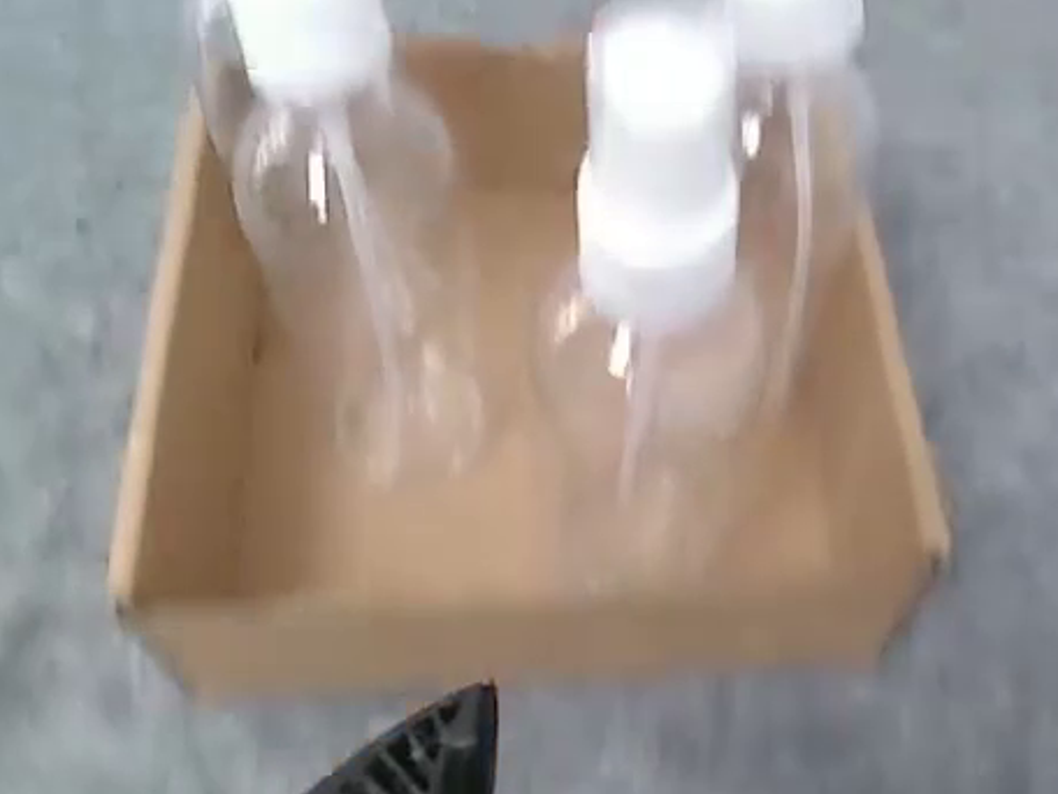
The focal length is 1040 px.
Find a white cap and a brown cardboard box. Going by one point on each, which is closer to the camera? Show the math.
White cap: at (309, 15), depth ~ 15.4 cm
Brown cardboard box: at (270, 579), depth ~ 24.0 cm
Compare the depths: 15.4 < 24.0
Answer: white cap
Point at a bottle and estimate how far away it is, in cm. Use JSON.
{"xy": [309, 203], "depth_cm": 18.3}
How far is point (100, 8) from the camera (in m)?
0.329
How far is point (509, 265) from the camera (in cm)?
27.7
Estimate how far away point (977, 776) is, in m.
0.222
